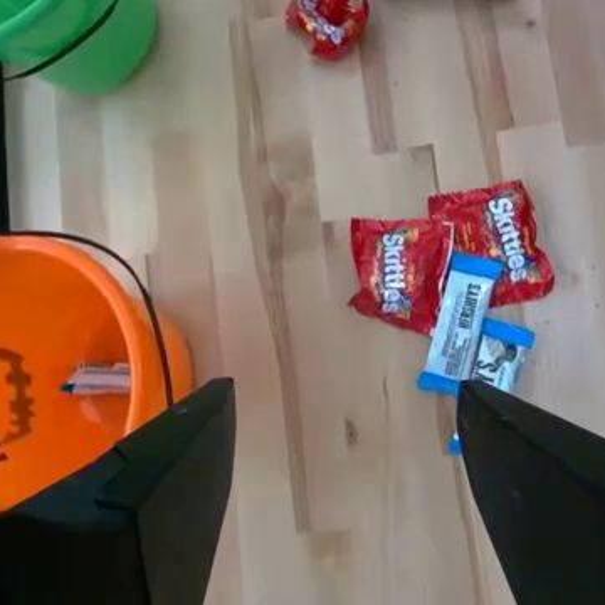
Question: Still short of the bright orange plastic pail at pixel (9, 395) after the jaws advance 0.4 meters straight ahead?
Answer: No.

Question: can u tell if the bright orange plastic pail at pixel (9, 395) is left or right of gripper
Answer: Left.

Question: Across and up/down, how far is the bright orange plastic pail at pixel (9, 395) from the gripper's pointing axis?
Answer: 0.218 meters left, then 0.135 meters down.

